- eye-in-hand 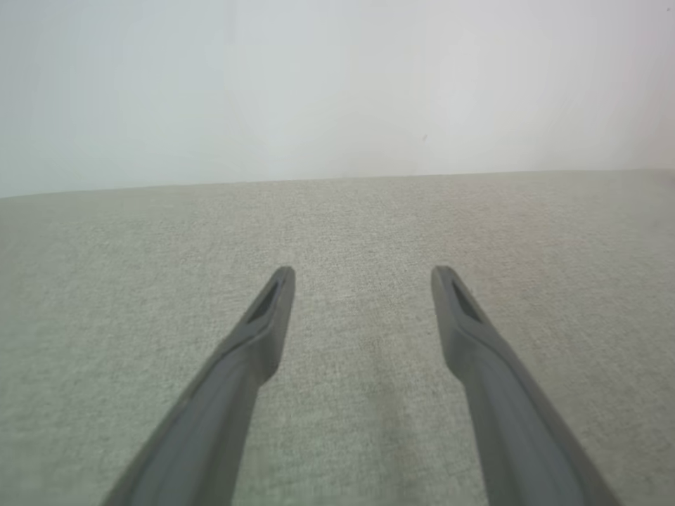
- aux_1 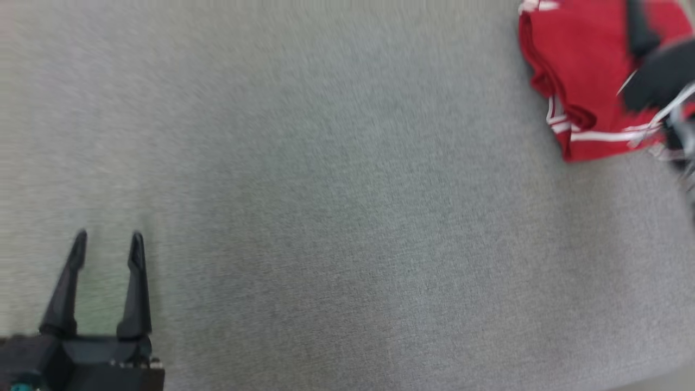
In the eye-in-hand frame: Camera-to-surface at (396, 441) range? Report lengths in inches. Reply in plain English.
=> Depth: 5 inches.
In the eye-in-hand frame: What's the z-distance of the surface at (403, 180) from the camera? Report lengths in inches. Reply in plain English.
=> Estimated at 13 inches.
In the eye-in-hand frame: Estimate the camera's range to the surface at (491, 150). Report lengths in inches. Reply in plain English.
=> Roughly 21 inches.
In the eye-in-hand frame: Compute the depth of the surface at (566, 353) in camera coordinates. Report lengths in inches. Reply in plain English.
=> Somewhere near 6 inches.
